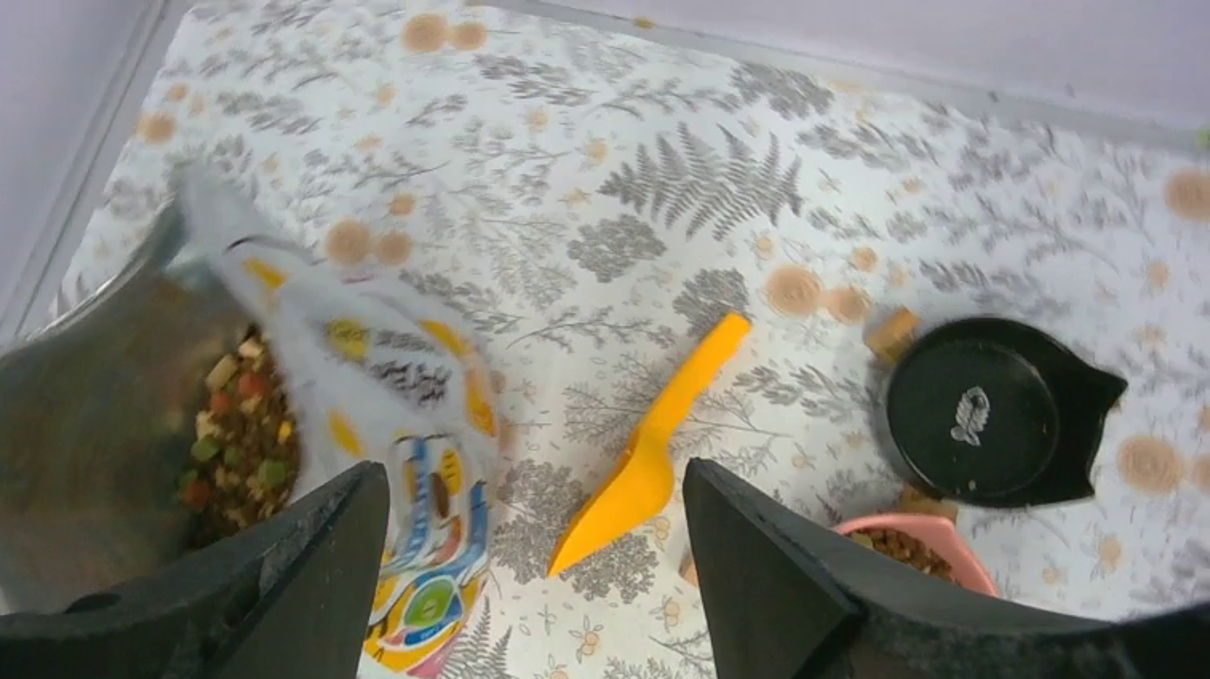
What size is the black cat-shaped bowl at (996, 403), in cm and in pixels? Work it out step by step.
Actual span ≈ 12.1 cm
Opposite edges: (969, 502), (1024, 325)
Apparent span = √((1024 − 969)² + (502 − 325)²) = 185 px
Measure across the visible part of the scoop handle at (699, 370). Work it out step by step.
Actual span ≈ 11.0 cm
Opposite edges: (652, 432), (741, 315)
Apparent span = √((741 − 652)² + (432 − 315)²) = 147 px
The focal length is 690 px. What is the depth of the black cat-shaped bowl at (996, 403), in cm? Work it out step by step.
Depth = focal length × actual span ÷ apparent span = 690 × 12.1 ÷ 185 = 45.1 cm
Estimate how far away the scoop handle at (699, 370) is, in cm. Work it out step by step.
Depth = focal length × actual span ÷ apparent span = 690 × 11.0 ÷ 147 = 51.6 cm
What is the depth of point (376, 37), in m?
0.613
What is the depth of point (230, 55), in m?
0.629
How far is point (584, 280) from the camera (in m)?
0.545
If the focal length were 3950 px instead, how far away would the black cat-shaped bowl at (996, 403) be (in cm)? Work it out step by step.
Depth = focal length × actual span ÷ apparent span = 3950 × 12.1 ÷ 185 = 258.4 cm
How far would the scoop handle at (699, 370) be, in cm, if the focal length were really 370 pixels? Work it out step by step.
Depth = focal length × actual span ÷ apparent span = 370 × 11.0 ÷ 147 = 27.7 cm
